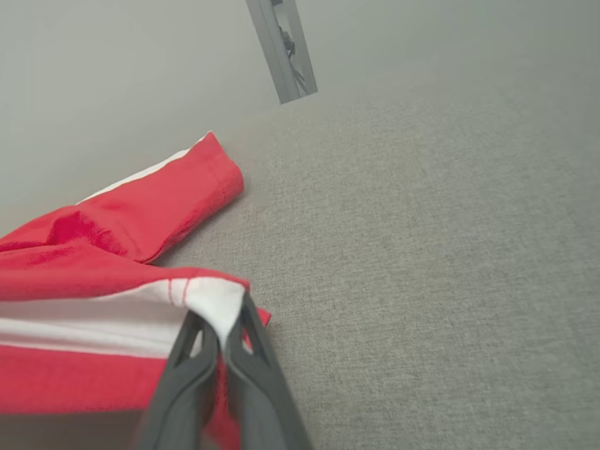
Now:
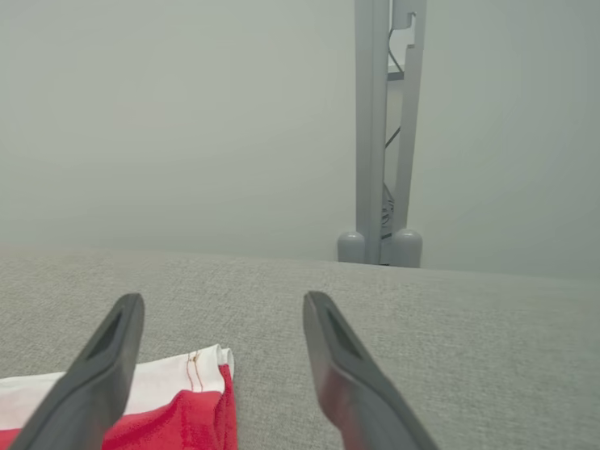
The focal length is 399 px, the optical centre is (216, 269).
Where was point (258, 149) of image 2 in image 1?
[193, 76]
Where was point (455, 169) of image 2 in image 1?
[342, 42]
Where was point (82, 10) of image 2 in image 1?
[22, 5]
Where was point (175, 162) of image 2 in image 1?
[132, 109]
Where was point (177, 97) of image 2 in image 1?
[118, 53]
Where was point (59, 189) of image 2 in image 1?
[43, 167]
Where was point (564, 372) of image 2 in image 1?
[385, 102]
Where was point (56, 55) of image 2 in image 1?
[10, 50]
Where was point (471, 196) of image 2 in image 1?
[360, 60]
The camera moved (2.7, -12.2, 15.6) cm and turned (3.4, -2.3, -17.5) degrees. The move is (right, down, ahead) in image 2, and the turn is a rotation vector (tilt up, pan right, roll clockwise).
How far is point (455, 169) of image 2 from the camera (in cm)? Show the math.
In image 1: (342, 42)
Lens distortion: small
Without the rotation = (342, 42) rotated by (-3.4, 2.3, 17.5) degrees = (414, 118)
Disparity in y = 118 − 169 = -51 px
Pixels from centre = 118 − 269 = -151 px
Depth = (focal length × move down − pixels from centre × move ahead) / disparity = (399 × (-12.2) − (-151) × 15.6) / (-51) = (-4867.8 − (-2355.6)) / (-51) = -2512.2 / (-51) = 49.3 cm
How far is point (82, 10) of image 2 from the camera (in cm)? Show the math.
In image 1: (22, 5)
Lens distortion: small
Without the rotation = (22, 5) rotated by (-3.4, 2.3, 17.5) degrees = (128, 0)
Disparity in x = 128 − 82 = 46 px
Pixels from centre = 128 − 216 = -88 px
Depth = (focal length × move right − pixels from centre × move ahead) / disparity = (399 × 2.7 − (-88) × 15.6) / 46 = (1077.3 − (-1372.8)) / 46 = 2450.1 / 46 = 53.3 cm
